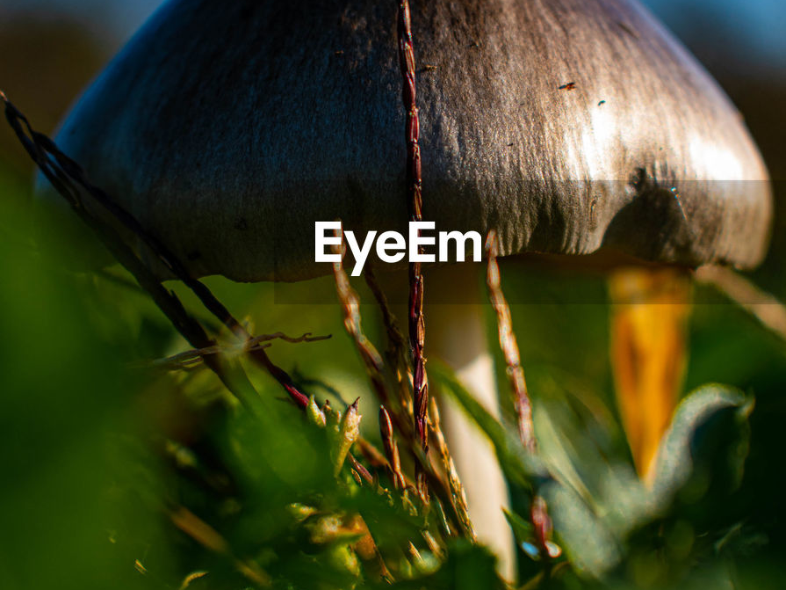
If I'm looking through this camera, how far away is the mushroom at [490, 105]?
7.4 centimeters.

